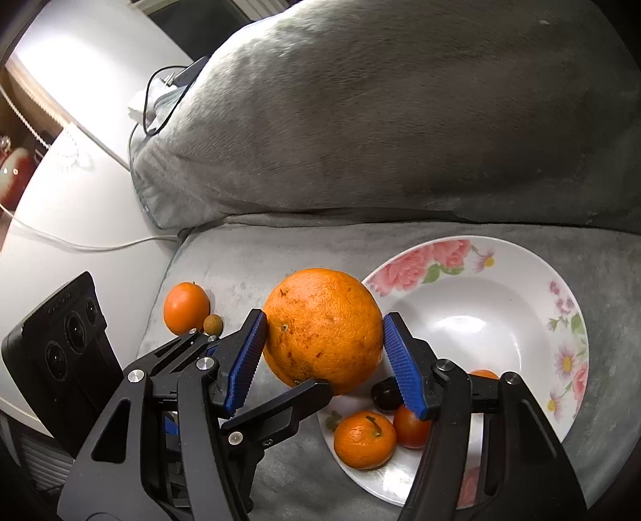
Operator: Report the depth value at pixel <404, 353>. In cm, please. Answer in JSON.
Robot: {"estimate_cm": 8.6}
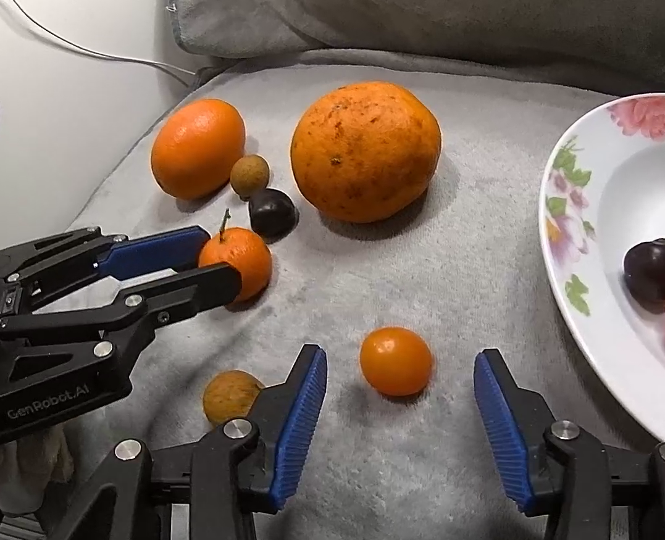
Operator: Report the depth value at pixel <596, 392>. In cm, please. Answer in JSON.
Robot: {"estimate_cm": 10.1}
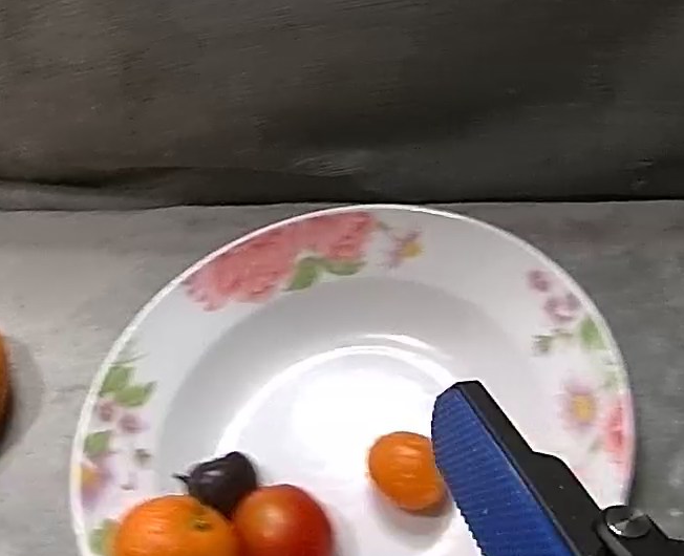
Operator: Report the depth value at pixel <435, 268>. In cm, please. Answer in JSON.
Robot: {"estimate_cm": 23.6}
